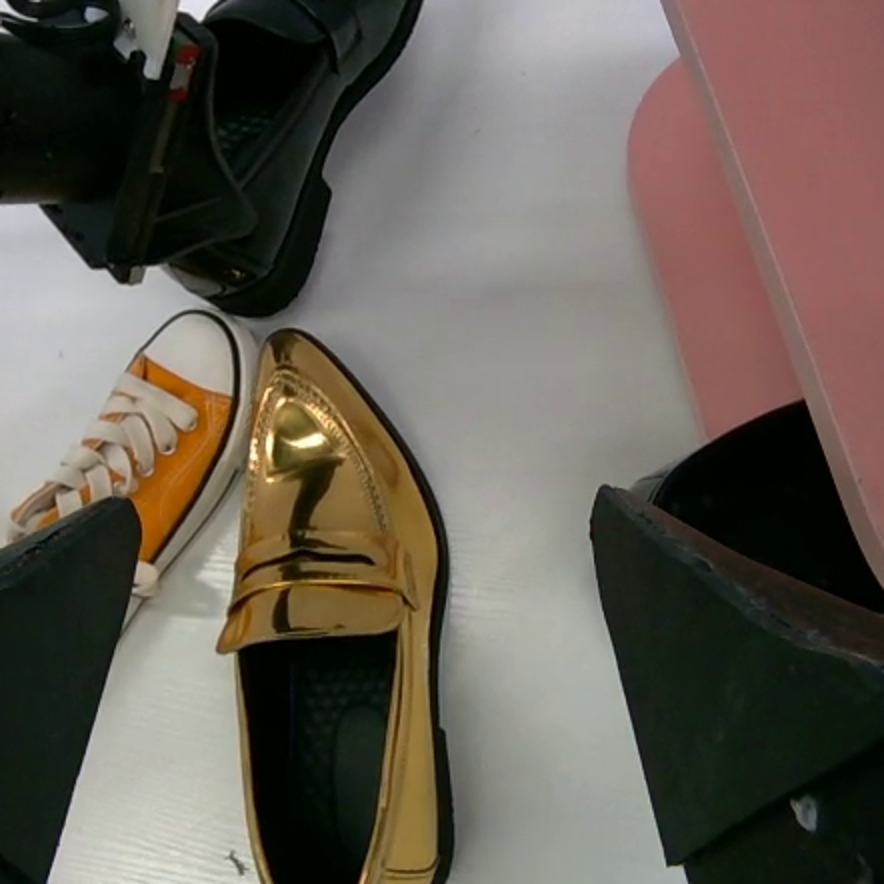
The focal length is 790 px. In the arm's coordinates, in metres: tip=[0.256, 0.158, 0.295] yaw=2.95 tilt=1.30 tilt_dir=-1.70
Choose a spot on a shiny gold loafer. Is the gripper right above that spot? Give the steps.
Shiny gold loafer: pixel (335, 619)
Spot straight below the gripper: (513, 664)
Offset right in the picture ≈ -0.064 m
Offset up in the picture ≈ 0.012 m
Picture right, in the arm's axes = (cos(yaw), sin(yaw)) = (cos(2.95), sin(2.95)) = (-0.982, 0.190)
Picture up, in the arm's axes = (-sin(yaw), cos(yaw)) = (-0.190, -0.982)
Move = offset right × picture right + offset up × picture up = -0.064 × (-0.982, 0.190) + 0.012 × (-0.190, -0.982) = (0.061, -0.024) m
Goal = tip + move = (0.256, 0.158) + (0.061, -0.024) = (0.317, 0.134) m
Length of the move = √(0.061² + (-0.024)²) = 0.066 m
Lined up (within 0.02 m)? 0.066 ≥ 0.02, so no
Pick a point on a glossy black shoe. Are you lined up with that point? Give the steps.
Glossy black shoe: pixel (317, 25)
Spot straight below the gripper: (513, 664)
Offset right in the picture ≈ -0.064 m
Offset up in the picture ≈ 0.303 m
Picture right, in the arm's axes = (cos(yaw), sin(yaw)) = (cos(2.95), sin(2.95)) = (-0.982, 0.190)
Picture up, in the arm's axes = (-sin(yaw), cos(yaw)) = (-0.190, -0.982)
Move = offset right × picture right + offset up × picture up = -0.064 × (-0.982, 0.190) + 0.303 × (-0.190, -0.982) = (0.005, -0.310) m
Goal = tip + move = (0.256, 0.158) + (0.005, -0.310) = (0.261, -0.152) m
Length of the move = √(0.005² + (-0.310)²) = 0.310 m
Lined up (within 0.02 m)? 0.310 ≥ 0.02, so no
